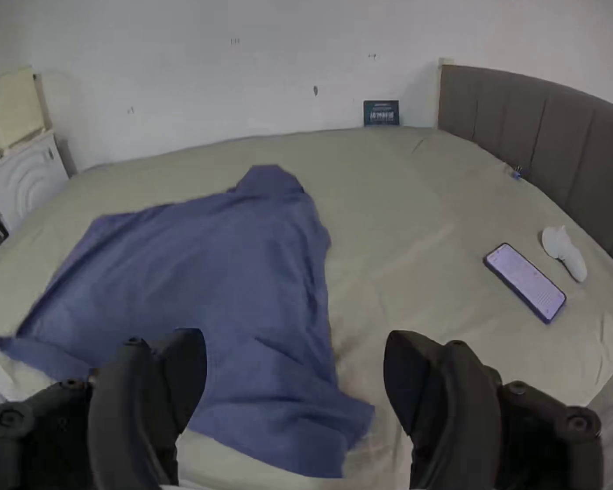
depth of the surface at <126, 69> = 81.9 cm
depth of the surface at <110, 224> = 50.6 cm
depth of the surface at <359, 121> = 106.7 cm
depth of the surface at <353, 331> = 29.8 cm
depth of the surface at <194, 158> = 88.5 cm
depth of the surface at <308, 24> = 77.9 cm
